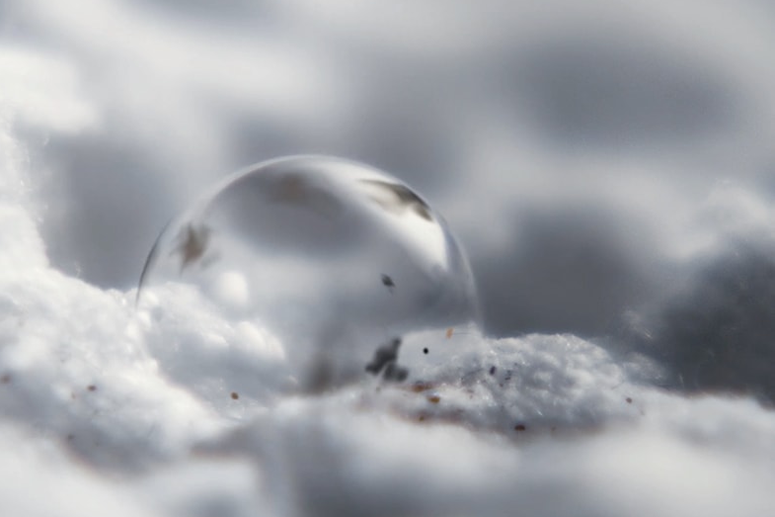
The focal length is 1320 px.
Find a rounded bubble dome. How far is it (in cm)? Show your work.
Pixel: (319, 263)
Endpoints: (162, 233), (473, 293)
Size in pixels = sqrt((473 - 162)^2 + (293 - 233)^2) = 317 px
Real size: about 3.2 cm
Depth = focal length * real size / size in pixels = 1320 * 3.2 / 317 = 13.3 cm
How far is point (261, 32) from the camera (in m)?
0.176
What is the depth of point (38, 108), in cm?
16.2
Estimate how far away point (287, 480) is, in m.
0.131
